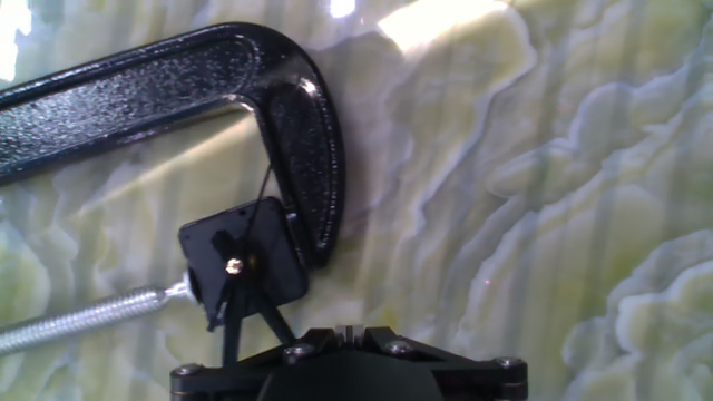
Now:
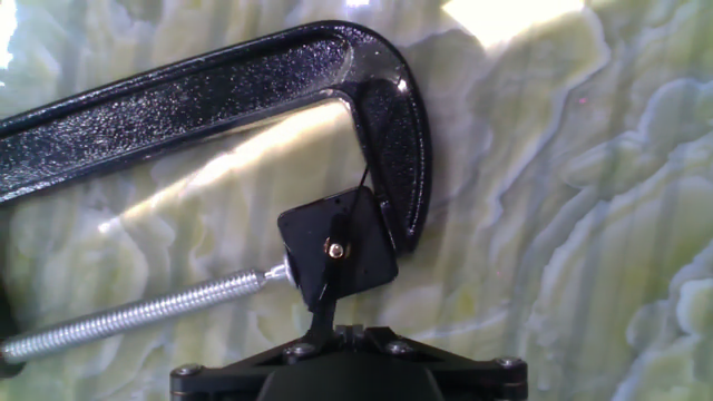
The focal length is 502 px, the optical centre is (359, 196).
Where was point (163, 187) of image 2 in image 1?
[65, 198]
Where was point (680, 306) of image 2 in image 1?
[619, 323]
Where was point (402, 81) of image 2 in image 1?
[312, 86]
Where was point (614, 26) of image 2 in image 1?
[540, 27]
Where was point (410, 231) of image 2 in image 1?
[322, 244]
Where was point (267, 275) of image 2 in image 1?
[168, 293]
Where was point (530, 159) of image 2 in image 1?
[454, 168]
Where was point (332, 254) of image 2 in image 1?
[231, 270]
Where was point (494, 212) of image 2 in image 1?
[416, 222]
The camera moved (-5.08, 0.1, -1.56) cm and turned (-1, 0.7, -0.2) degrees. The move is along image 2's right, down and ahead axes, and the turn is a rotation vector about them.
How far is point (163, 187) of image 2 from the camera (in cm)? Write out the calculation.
In image 1: (65, 198)
Lens distortion: small
Corrected for the turn = (65, 198) rotated by (1, -0.7, 0.2) degrees = (57, 188)
Disparity in x = 57 - 163 = -106 px
Pixels from centre = 57 - 359 = -302 px
Depth = (focal length · move right - pixels from centre · move ahead) / disparity = (502 · (-5.08) - (-302) · (-1.56)) / (-106) = (-2550.16 - 471.12) / (-106) = -3021.28 / (-106) = 28.5 cm
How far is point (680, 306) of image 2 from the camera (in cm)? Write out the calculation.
In image 1: (619, 323)
Lens distortion: small
Corrected for the turn = (619, 323) rotated by (1, -0.7, 0.2) degrees = (610, 314)
Disparity in x = 610 - 680 = -70 px
Pixels from centre = 610 - 359 = 251 px
Depth = (focal length · move right - pixels from centre · move ahead) / disparity = (502 · (-5.08) - 251 · (-1.56)) / (-70) = (-2550.16 - (-391.56)) / (-70) = -2158.6 / (-70) = 30.8 cm
